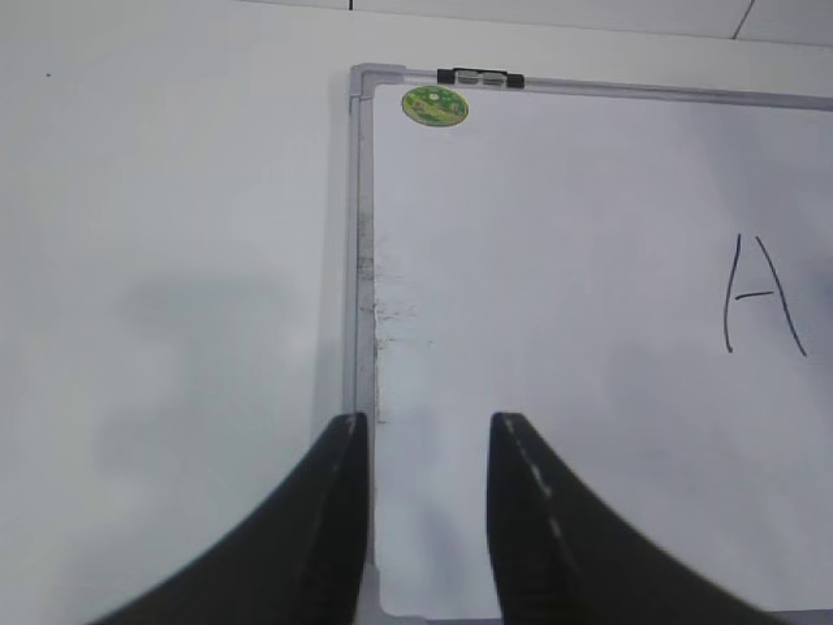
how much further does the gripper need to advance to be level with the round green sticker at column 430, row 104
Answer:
The round green sticker at column 430, row 104: 0.410 metres.
